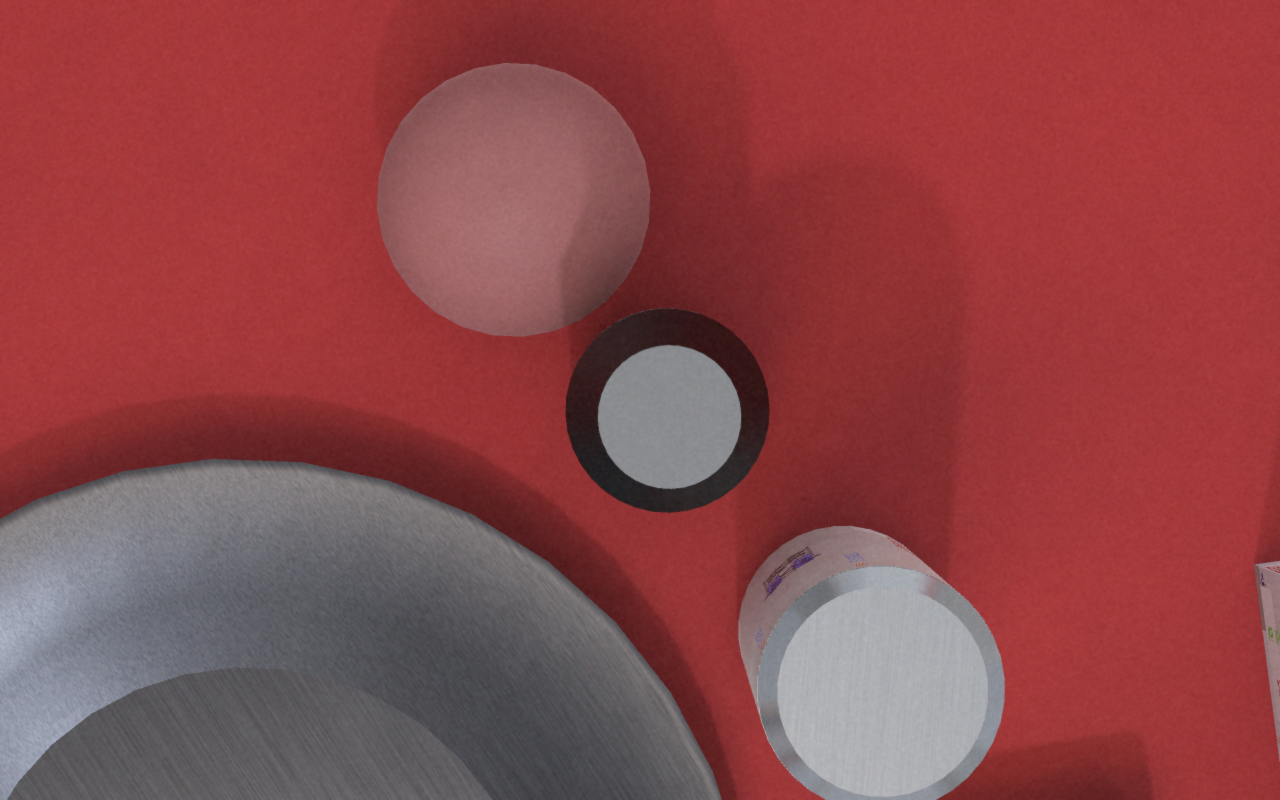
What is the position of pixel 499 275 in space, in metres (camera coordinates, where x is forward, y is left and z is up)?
(0.732, 0.033, 0.029)

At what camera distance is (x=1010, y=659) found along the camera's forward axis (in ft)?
2.609

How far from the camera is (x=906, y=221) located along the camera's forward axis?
2.599 ft

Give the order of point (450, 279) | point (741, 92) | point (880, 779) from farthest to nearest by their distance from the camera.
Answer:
point (741, 92) > point (450, 279) > point (880, 779)

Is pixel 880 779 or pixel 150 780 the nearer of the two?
pixel 880 779

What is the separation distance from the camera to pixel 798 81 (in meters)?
0.791

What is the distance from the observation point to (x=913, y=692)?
2.169 feet

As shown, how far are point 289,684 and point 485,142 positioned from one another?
0.513 feet

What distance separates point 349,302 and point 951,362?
15.4cm

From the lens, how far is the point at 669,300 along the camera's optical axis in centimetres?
79.3

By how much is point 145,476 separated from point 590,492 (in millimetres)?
113

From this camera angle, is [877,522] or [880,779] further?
[877,522]

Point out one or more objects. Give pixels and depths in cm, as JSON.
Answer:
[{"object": "bottle", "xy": [667, 410], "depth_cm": 65.0}, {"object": "ball", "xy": [513, 199], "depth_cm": 72.5}]

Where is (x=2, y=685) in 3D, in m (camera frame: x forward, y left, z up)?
(0.785, 0.161, -0.072)

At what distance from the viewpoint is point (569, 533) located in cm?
79.4

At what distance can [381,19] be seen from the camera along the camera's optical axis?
0.791 m

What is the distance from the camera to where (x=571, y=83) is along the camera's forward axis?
74.6 centimetres
